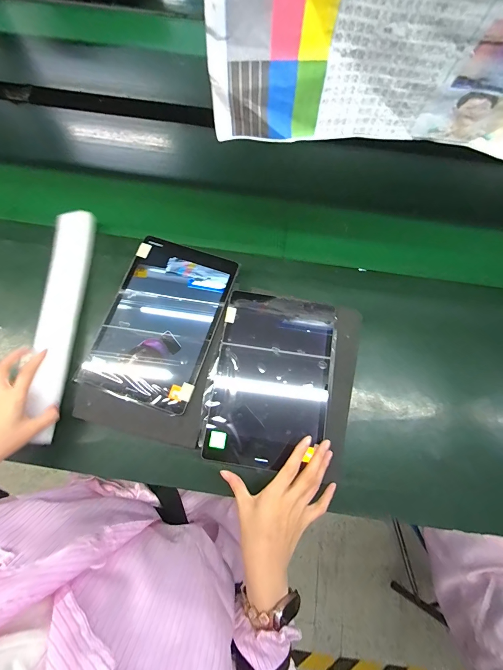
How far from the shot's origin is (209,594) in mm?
273

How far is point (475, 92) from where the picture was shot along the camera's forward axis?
25.3 cm

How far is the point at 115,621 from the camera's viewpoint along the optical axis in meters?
0.22

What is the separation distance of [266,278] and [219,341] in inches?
5.74

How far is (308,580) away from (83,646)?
100.1cm

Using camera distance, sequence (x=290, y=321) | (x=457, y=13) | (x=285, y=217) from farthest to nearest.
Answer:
(x=285, y=217) > (x=290, y=321) > (x=457, y=13)

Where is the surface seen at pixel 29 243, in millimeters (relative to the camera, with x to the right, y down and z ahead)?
(-381, -157, 511)

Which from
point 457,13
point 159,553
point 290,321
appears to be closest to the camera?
point 457,13

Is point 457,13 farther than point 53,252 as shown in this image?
No

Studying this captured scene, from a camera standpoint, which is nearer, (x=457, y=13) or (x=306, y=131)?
(x=457, y=13)

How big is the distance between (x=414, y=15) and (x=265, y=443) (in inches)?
17.65

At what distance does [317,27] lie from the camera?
0.745 feet

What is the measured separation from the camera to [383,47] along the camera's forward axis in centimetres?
23.3

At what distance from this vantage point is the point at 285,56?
0.790 feet

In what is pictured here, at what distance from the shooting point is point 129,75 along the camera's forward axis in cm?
71.7

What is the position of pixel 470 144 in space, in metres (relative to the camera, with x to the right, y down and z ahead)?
(0.213, -0.186, 0.294)

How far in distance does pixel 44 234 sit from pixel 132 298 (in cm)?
21.4

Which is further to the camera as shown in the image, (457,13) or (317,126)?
(317,126)

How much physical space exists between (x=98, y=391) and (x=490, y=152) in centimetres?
53.7

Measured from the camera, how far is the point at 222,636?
0.24 m

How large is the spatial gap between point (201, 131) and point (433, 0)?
0.53 m

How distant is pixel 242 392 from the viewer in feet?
1.45

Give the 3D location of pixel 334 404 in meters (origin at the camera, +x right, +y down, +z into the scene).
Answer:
(0.123, 0.103, 0.448)
